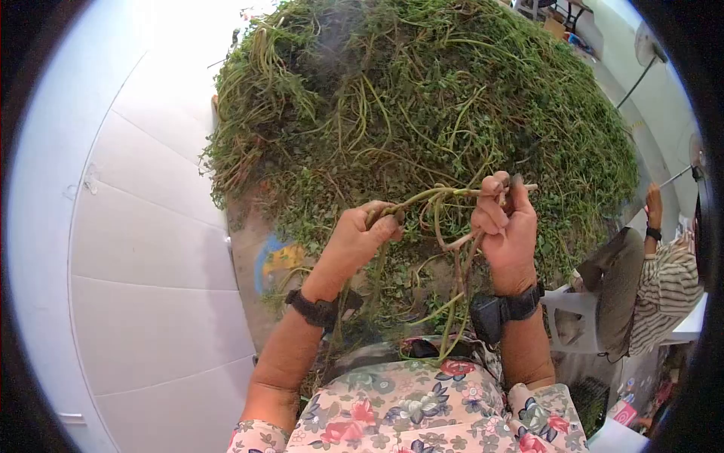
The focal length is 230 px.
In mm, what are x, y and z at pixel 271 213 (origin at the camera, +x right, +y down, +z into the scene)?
(-195, -44, 477)

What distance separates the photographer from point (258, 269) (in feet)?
1.506

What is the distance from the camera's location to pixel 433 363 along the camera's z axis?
24.7 centimetres

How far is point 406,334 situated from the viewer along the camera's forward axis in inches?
14.89

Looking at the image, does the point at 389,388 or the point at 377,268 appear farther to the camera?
the point at 377,268

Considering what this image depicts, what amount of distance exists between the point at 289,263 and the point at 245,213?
6.74 inches

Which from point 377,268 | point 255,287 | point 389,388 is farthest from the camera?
point 255,287

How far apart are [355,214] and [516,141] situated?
40.6 centimetres

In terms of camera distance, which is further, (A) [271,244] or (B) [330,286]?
(A) [271,244]

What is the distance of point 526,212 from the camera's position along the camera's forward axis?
0.213 meters

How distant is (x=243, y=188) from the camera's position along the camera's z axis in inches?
19.90

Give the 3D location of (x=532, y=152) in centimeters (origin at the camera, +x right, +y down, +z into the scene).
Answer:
(36.9, -17.3, 37.4)

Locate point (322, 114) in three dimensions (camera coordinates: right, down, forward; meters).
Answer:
(-0.082, -0.253, 0.442)

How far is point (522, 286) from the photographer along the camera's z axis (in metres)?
0.218

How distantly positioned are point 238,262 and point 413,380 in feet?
1.423

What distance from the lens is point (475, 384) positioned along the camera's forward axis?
19.2 centimetres

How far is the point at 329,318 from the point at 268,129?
414 mm

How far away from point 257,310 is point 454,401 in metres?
0.406

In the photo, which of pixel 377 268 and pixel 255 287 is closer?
pixel 377 268

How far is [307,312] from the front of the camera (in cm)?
26.1

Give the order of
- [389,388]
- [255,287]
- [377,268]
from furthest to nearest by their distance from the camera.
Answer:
[255,287] → [377,268] → [389,388]

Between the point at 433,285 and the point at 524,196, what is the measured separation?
228 mm

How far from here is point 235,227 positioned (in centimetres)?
48.9
